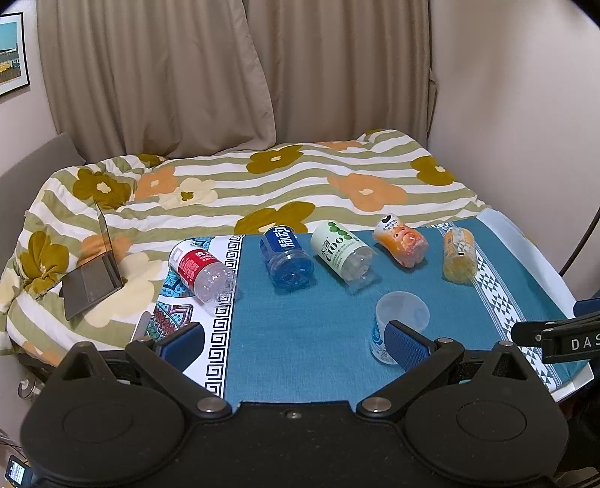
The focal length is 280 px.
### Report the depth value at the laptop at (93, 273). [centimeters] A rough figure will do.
The depth is 74 centimeters.

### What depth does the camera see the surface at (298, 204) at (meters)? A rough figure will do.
I'd estimate 0.87 meters.

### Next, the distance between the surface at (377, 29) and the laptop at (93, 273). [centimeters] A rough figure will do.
I'd say 170 centimeters.

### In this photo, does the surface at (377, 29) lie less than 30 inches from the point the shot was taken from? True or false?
false

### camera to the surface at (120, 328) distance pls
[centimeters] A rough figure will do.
I'd say 61 centimeters.

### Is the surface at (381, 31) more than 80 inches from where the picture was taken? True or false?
false

